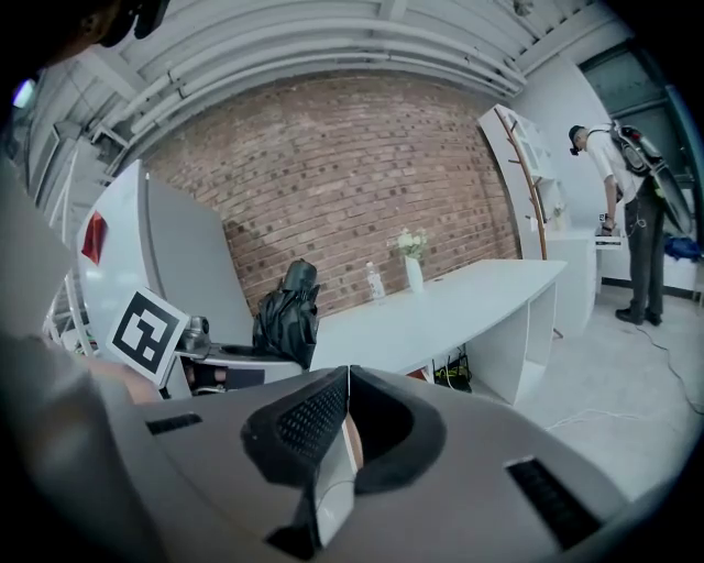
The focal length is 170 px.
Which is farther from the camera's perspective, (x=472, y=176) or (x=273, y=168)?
(x=472, y=176)

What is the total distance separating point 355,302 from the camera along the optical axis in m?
0.941

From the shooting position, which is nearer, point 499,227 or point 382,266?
point 382,266

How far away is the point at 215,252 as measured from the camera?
1.992ft

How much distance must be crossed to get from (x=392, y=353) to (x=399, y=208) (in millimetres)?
822

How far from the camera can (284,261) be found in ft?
2.807

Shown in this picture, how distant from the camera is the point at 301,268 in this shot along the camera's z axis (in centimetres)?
21.2

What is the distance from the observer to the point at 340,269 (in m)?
0.907

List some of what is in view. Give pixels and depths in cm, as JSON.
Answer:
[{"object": "bottle", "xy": [378, 282], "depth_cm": 80.2}]

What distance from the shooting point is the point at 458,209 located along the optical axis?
97.6 cm

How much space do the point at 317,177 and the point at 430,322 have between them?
907 mm

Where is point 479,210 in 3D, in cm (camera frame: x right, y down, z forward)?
(95.6, -54.8, 100.6)

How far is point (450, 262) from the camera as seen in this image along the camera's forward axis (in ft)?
3.303

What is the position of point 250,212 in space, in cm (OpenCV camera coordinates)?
(-55.6, -39.1, 79.4)

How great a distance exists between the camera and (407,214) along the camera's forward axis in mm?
927

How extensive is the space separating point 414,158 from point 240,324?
1.365 m

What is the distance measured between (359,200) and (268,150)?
62.3cm

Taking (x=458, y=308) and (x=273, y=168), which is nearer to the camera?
(x=458, y=308)
